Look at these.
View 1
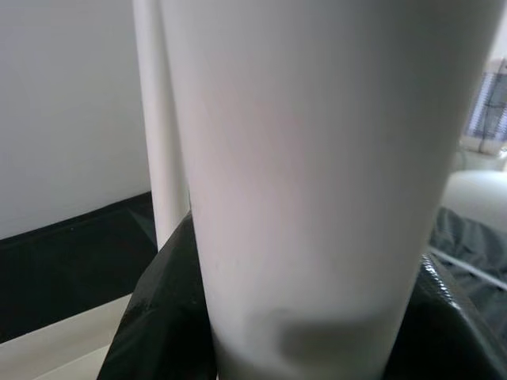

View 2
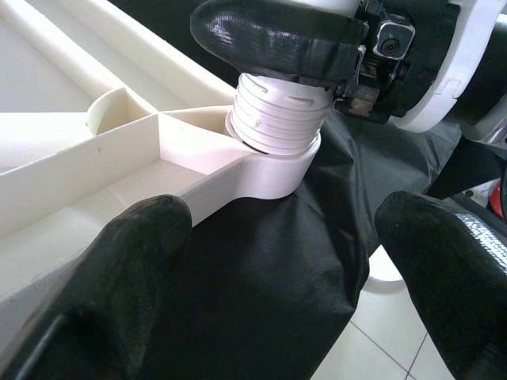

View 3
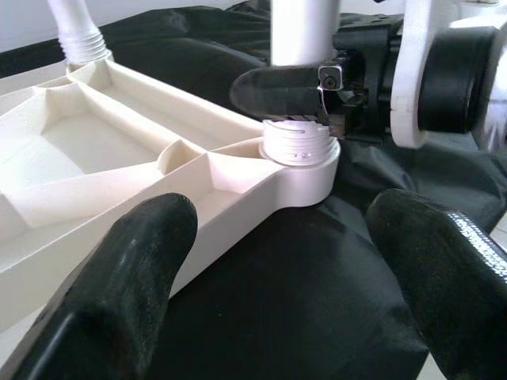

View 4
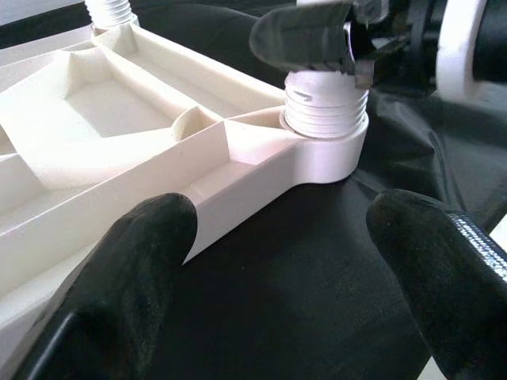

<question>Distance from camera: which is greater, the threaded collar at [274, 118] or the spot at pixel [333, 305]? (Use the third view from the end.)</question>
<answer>the spot at pixel [333, 305]</answer>
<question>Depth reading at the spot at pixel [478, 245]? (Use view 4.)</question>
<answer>6.4 centimetres</answer>
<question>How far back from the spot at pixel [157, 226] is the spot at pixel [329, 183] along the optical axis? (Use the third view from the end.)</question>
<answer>15.9 centimetres</answer>
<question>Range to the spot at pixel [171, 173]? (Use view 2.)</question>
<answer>18.4 centimetres</answer>
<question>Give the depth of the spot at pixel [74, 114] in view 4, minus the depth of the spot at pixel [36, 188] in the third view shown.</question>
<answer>8.5 centimetres</answer>
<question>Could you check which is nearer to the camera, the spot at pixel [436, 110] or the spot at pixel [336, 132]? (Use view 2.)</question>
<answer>the spot at pixel [436, 110]</answer>
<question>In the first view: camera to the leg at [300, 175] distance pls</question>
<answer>4.8 centimetres</answer>
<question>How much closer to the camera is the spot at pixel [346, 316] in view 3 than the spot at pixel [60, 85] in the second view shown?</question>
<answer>4.2 centimetres</answer>
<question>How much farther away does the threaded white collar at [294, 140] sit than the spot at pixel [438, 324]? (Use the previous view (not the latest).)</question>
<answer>12.9 centimetres</answer>
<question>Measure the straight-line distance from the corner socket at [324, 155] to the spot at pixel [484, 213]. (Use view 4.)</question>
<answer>10.8 centimetres</answer>
